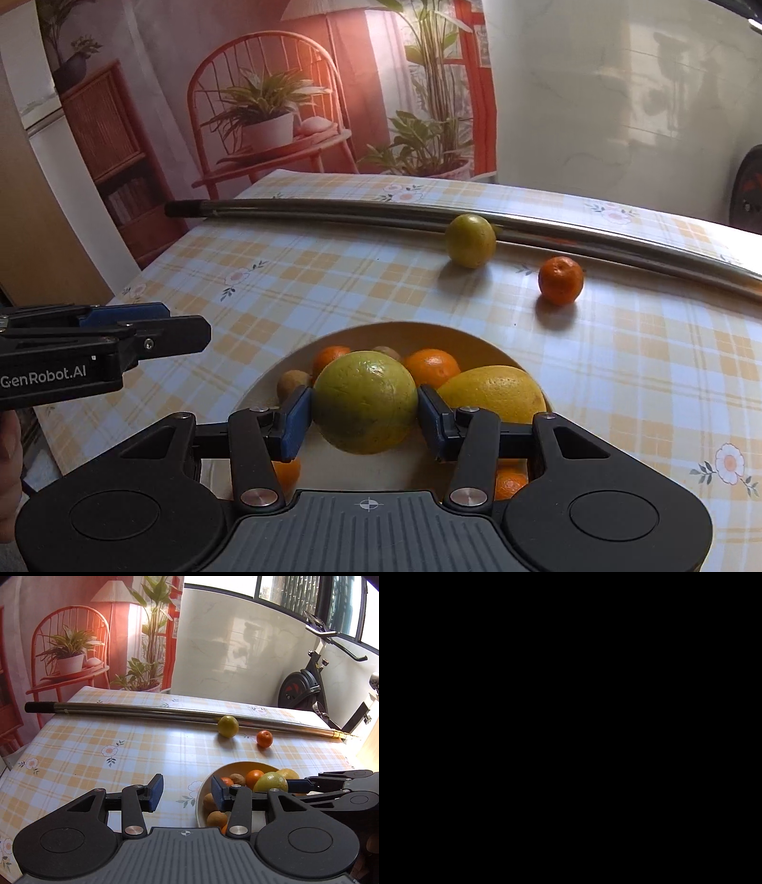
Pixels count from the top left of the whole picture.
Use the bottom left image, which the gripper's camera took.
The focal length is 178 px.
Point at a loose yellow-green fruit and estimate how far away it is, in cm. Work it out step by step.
Position in the image: (227, 726)
Edge pixels: (228, 715), (228, 738)
Size in pixels = 738 − 715 = 23 px
True size ≈ 4.9 cm
Depth = focal length × true size ÷ size in pixels = 178 × 4.9 ÷ 23 = 37.9 cm
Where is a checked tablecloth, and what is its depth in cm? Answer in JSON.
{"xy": [94, 747], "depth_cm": 30.7}
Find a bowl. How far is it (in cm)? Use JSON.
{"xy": [236, 765], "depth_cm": 28.4}
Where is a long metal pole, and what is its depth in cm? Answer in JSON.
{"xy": [166, 713], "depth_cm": 39.9}
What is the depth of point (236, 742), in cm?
38.0
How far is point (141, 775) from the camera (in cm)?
27.6
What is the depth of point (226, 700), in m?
1.606
